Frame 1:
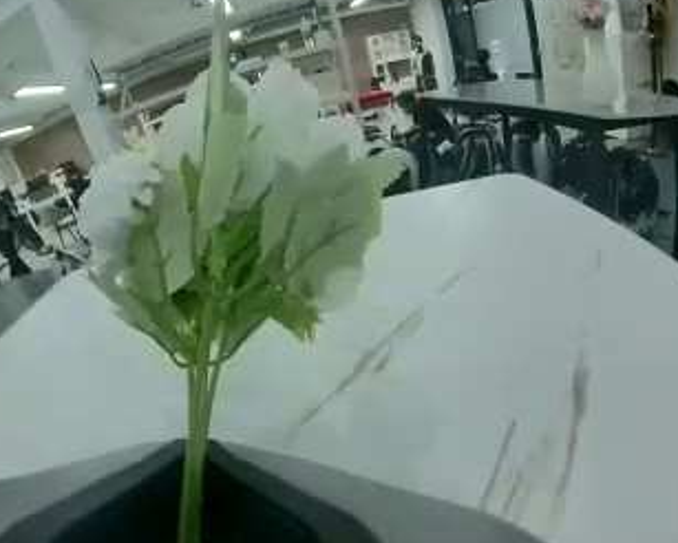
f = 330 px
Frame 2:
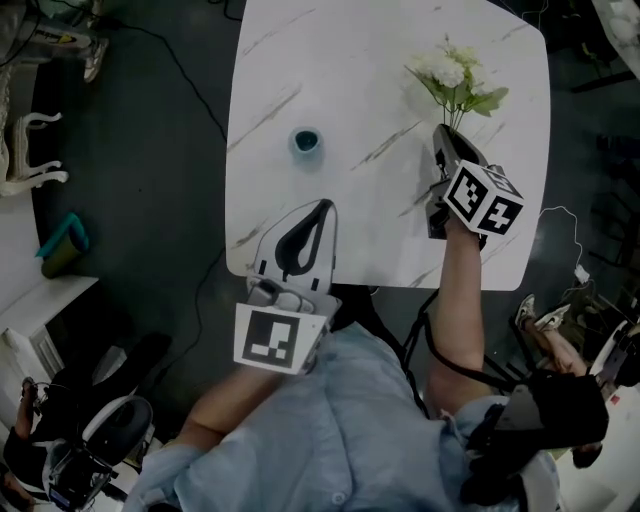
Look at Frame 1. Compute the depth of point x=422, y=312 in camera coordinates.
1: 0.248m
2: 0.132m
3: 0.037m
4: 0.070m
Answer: 1
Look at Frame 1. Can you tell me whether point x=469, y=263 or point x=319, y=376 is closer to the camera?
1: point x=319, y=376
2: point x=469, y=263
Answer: 1
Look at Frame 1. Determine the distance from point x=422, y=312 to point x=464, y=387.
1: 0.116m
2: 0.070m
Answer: 2
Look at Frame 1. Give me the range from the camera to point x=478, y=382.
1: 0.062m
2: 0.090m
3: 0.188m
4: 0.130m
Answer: 3
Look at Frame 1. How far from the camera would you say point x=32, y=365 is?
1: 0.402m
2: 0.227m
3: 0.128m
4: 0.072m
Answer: 2
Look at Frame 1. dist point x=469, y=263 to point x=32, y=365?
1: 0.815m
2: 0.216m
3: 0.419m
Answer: 3
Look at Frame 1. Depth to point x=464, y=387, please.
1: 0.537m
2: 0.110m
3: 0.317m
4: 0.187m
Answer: 4
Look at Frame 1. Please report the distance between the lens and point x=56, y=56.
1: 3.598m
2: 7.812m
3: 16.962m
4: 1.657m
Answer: 4
